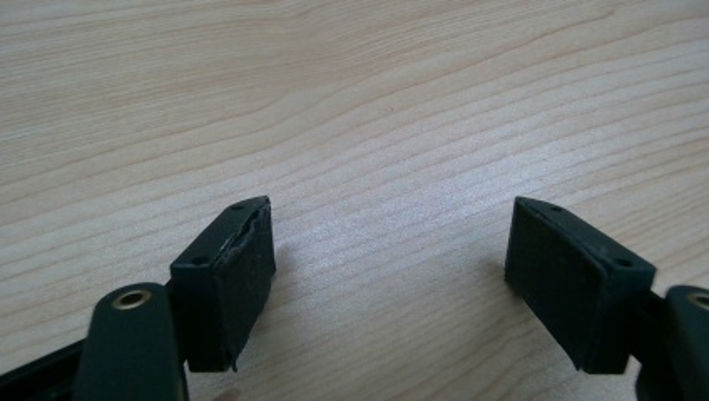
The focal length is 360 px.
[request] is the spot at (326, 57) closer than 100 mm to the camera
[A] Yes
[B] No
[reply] B
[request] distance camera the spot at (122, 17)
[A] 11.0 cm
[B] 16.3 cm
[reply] B
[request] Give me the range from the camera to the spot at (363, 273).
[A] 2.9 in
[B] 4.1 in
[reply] B
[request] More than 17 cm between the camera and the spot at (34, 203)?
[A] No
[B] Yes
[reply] A
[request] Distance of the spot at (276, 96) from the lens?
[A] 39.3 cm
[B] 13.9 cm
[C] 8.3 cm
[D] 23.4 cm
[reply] B
